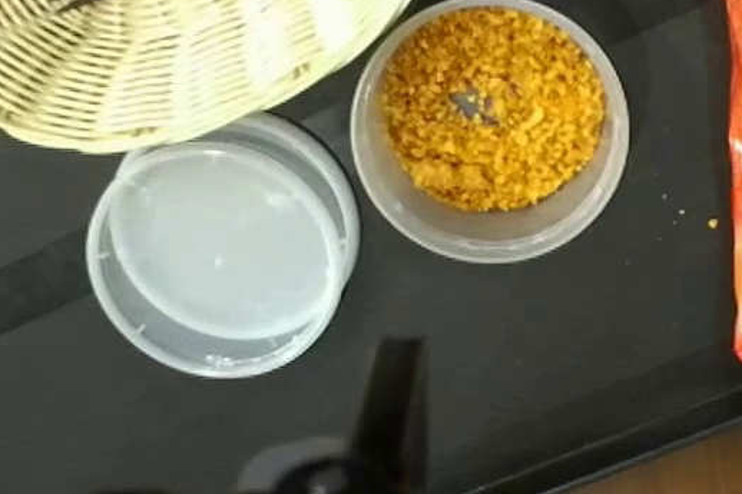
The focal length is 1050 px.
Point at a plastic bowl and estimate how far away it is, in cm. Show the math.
Position in the image: (489, 238)
Edges: (351, 128), (628, 128)
Span in the image = 628 - 351 = 277 px
True span ≈ 11.8 cm
Depth = focal length * true span / span in the image = 1050 * 11.8 / 277 = 44.7 cm
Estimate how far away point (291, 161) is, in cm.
48.6
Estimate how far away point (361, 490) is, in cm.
11.2
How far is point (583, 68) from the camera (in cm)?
45.6
